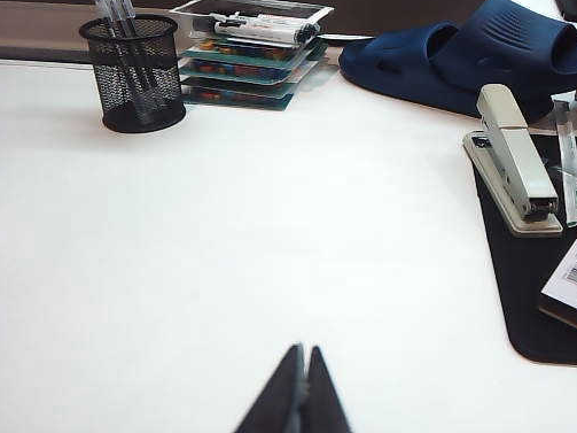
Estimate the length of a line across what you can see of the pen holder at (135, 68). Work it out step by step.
Actual size ≈ 9.5 cm
Edge pixels: (129, 37), (140, 132)
Size in the image = √((140 - 129)² + (132 - 37)²) = 96 px
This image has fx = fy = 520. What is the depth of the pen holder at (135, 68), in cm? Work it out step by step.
Depth = focal length × actual size / size in the image = 520 × 9.5 / 96 = 51.5 cm
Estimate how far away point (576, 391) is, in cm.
28.3
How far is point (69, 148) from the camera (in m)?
0.502
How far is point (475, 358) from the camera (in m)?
0.299
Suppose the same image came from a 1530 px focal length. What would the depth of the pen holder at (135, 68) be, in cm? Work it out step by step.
Depth = focal length × actual size / size in the image = 1530 × 9.5 / 96 = 151.4 cm
